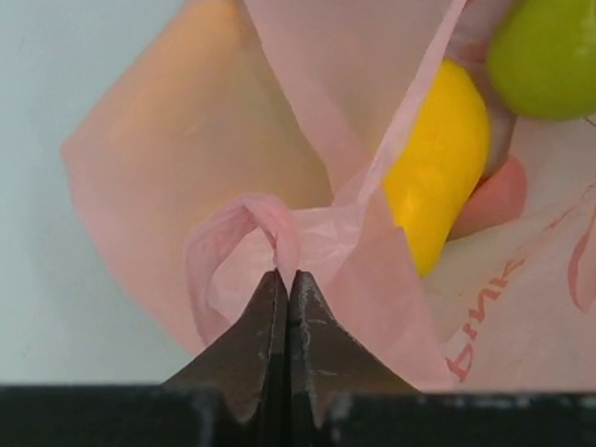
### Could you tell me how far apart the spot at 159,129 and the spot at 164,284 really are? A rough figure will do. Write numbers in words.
ten centimetres

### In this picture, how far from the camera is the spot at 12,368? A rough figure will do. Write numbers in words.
thirty-seven centimetres

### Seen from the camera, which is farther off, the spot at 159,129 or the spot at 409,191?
the spot at 159,129

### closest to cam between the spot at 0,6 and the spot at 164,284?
the spot at 164,284

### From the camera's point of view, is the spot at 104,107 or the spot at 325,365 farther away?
the spot at 104,107

